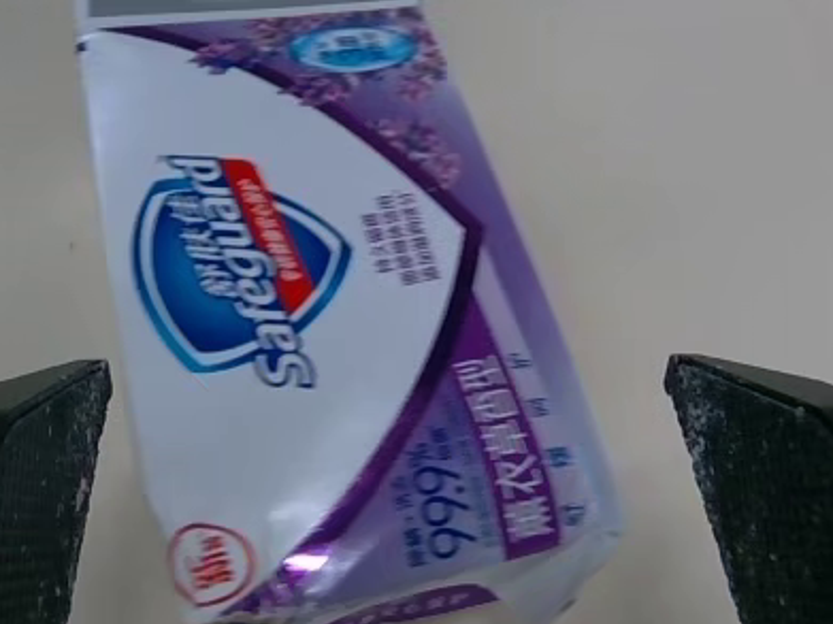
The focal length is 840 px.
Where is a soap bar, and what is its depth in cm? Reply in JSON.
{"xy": [369, 441], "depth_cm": 9.9}
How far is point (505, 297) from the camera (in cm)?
11.3
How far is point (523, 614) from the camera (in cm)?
11.1
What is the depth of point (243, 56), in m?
0.13
